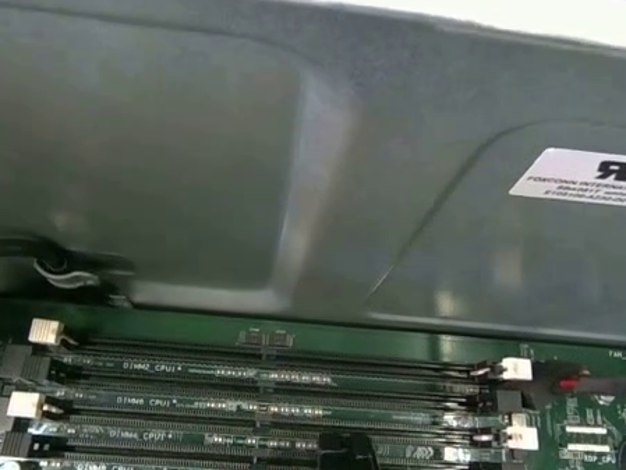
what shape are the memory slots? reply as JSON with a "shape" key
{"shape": "long, narrow, straight bars"}
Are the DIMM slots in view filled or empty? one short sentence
The visible DIMM slots look empty.
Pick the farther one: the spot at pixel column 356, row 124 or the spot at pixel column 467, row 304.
spot at pixel column 467, row 304
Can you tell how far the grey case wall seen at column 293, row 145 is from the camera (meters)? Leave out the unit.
0.093
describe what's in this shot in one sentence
A close view of a green circuit board with rows of long memory slots, next to a grey metal panel with a white label on its right side.
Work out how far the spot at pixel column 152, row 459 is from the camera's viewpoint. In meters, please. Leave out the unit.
0.164
